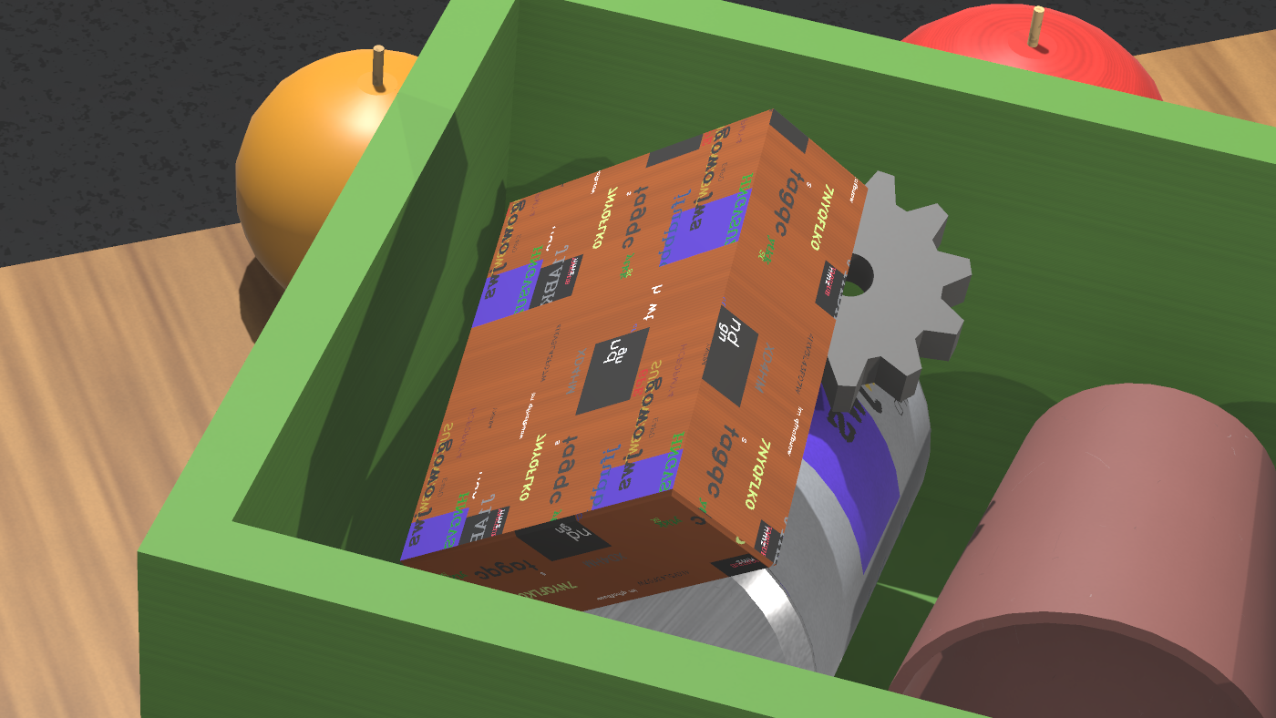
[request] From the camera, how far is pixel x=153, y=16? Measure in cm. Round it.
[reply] 237 cm
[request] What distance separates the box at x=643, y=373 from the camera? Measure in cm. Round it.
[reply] 62 cm
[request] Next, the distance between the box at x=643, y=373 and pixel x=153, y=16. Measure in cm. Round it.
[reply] 180 cm
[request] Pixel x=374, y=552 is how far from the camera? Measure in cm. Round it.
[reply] 73 cm
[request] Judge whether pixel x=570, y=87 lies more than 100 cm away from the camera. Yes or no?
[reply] no
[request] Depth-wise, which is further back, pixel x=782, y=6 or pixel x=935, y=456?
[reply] pixel x=782, y=6
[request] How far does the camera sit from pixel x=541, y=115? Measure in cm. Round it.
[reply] 76 cm
